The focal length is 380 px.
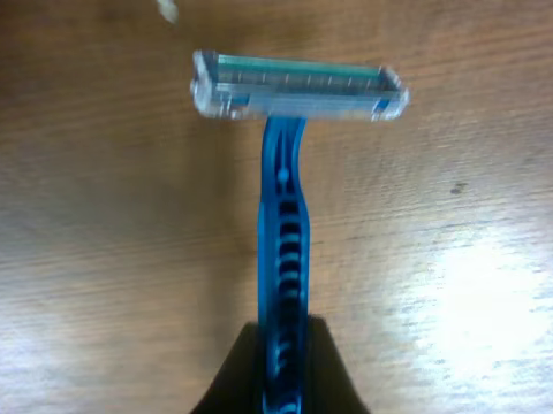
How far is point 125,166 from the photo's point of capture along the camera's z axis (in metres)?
0.109

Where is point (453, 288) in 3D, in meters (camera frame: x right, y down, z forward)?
(0.056, 0.026, 0.119)

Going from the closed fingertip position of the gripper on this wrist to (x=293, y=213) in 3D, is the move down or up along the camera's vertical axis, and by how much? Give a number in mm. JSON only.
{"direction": "up", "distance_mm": 33}

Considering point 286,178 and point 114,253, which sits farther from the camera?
point 114,253

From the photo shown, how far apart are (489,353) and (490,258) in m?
0.034

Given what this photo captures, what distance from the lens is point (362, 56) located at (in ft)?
0.335

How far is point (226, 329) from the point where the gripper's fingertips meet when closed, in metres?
0.032

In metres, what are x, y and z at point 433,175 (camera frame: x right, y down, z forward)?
(0.046, -0.009, 0.110)

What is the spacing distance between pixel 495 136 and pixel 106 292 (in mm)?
128

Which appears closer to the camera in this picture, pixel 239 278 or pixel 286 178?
pixel 286 178

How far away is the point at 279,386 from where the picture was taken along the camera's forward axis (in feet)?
0.264

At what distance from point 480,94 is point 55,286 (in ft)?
0.464

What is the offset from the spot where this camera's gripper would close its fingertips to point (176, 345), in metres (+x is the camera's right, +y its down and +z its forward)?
(-0.031, 0.012, 0.029)

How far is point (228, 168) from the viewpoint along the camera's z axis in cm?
11.0

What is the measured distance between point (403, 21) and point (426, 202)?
5.1cm

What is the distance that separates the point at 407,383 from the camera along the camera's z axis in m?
0.128

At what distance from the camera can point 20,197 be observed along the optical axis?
112 millimetres

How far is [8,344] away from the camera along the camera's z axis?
0.408 ft

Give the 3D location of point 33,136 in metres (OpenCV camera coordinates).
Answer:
(-0.071, -0.021, 0.107)

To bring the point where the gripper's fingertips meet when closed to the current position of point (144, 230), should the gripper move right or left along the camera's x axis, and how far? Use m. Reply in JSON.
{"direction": "left", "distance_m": 0.038}

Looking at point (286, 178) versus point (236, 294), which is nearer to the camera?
point (286, 178)

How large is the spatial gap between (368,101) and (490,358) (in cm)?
9.8

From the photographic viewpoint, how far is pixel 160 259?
117 mm

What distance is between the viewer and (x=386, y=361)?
4.95 inches
